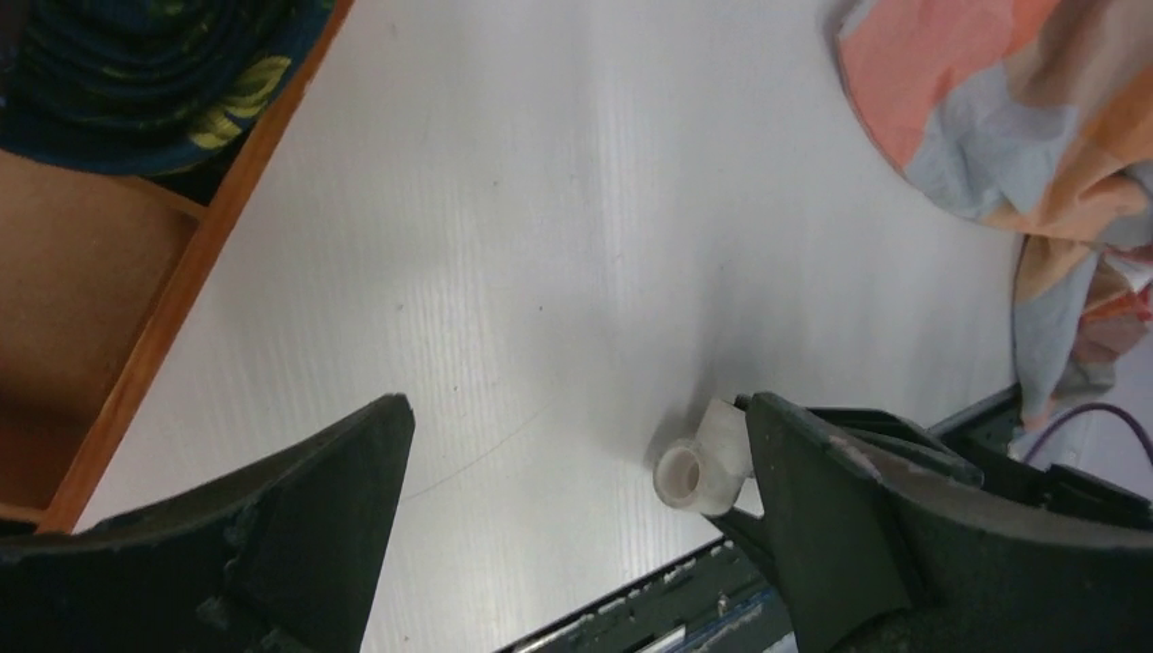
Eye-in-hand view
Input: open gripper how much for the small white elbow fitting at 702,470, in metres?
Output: 0.04 m
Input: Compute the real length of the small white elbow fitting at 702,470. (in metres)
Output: 0.06 m
